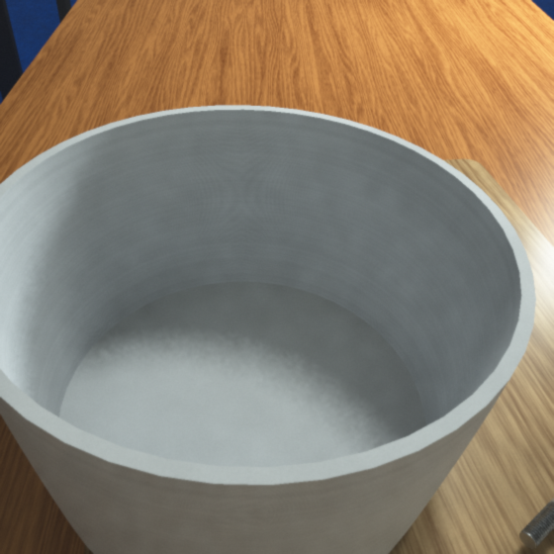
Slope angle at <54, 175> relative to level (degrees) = 87°
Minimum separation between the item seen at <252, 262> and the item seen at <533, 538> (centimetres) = 3.8 cm
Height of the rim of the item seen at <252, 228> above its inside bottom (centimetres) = 10.7 cm
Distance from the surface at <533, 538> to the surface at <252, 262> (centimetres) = 19.7 cm
